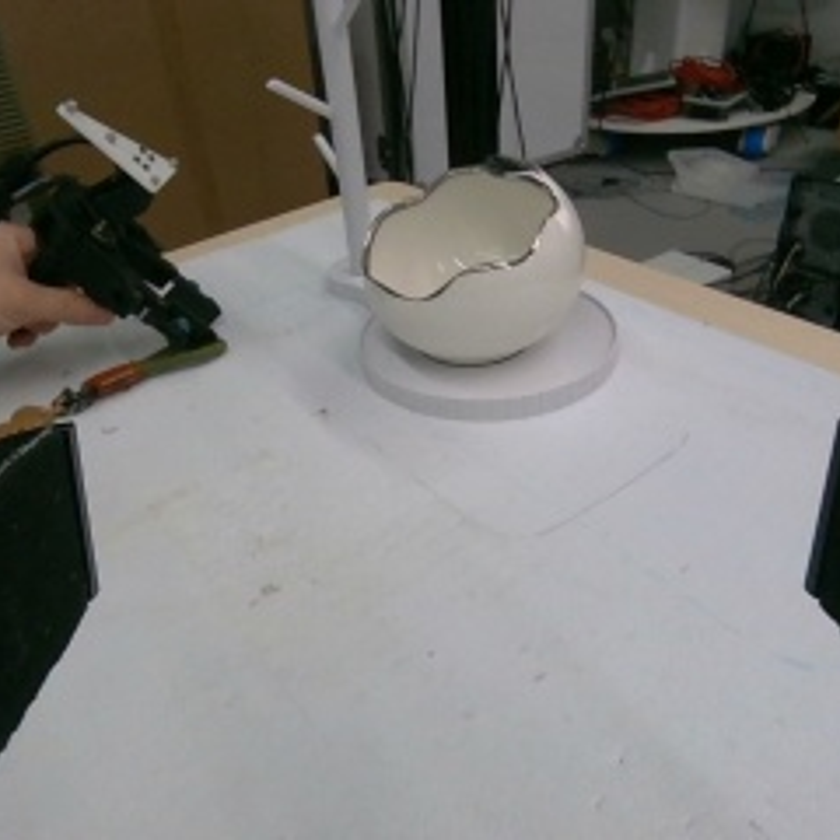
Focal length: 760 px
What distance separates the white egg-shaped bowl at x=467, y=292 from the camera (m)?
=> That's 0.410 m.
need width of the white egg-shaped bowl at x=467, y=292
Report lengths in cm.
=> 12.4 cm, roughly.
